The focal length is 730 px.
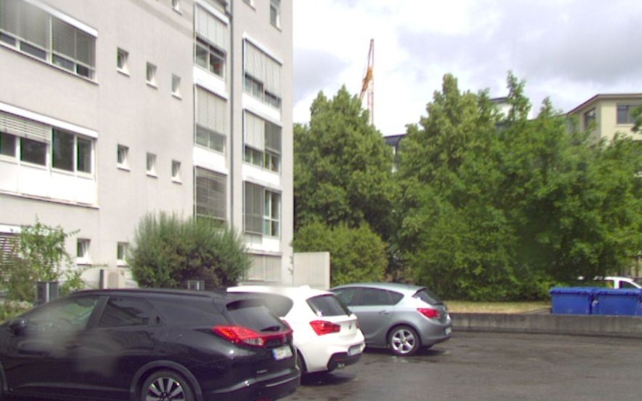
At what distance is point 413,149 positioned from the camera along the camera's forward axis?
153 feet

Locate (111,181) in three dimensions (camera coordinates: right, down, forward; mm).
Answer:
(-6600, -602, 22415)

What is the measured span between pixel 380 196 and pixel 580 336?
25669 mm

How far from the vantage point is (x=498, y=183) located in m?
28.2

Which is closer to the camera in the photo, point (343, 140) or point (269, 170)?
point (269, 170)

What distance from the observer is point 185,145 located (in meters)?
27.1

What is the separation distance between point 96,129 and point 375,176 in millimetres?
24897

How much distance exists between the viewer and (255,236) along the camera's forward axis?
32.9 meters

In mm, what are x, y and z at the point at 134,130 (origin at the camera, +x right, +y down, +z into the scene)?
(-6202, -2265, 23898)

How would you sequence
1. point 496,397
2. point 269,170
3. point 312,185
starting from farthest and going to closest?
point 312,185 → point 269,170 → point 496,397

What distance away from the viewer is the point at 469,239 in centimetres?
2876

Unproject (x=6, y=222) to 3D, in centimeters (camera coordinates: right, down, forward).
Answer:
(-809, 50, 1800)

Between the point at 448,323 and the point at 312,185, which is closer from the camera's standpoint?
the point at 448,323

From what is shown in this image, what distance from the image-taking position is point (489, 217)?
29117mm

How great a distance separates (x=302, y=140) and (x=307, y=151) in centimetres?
155

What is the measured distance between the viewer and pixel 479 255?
27929 mm

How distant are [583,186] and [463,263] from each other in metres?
5.03

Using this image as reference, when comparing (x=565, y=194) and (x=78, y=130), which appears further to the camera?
(x=565, y=194)

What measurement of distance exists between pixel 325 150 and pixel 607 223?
20.0 m

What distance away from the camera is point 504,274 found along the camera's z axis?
28.4 meters

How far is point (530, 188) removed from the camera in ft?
93.0

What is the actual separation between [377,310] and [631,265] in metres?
18.7

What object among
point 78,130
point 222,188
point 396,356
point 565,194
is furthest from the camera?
point 222,188
